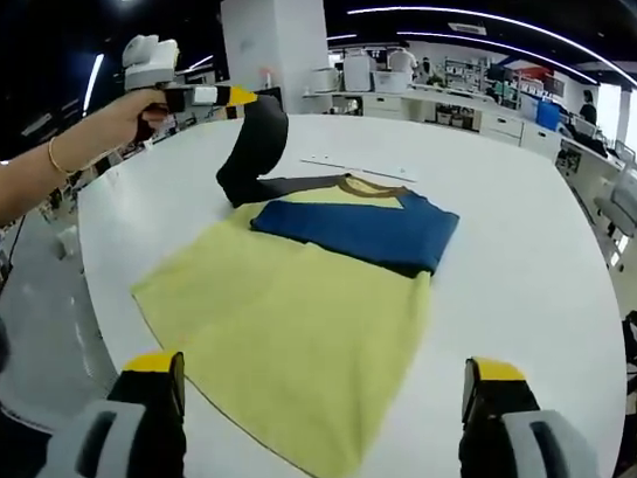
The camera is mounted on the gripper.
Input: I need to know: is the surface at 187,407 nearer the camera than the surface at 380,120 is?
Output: Yes
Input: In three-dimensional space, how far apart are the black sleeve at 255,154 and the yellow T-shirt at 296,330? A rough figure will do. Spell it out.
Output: Twenty-five centimetres
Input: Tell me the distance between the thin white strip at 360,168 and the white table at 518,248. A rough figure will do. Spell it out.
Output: Thirty-seven centimetres
